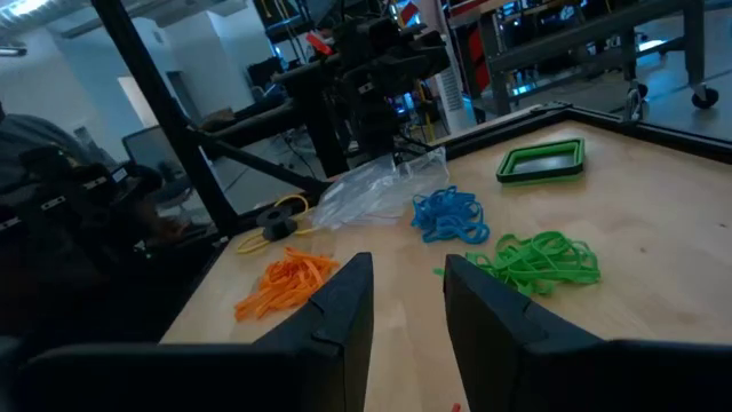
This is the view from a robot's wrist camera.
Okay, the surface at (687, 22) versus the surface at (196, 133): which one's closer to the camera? the surface at (196, 133)
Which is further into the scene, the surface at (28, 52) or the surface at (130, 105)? the surface at (130, 105)
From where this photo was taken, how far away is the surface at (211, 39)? 4.60 metres
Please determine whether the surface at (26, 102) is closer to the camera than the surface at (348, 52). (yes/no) no
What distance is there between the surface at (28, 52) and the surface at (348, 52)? 5.31 metres
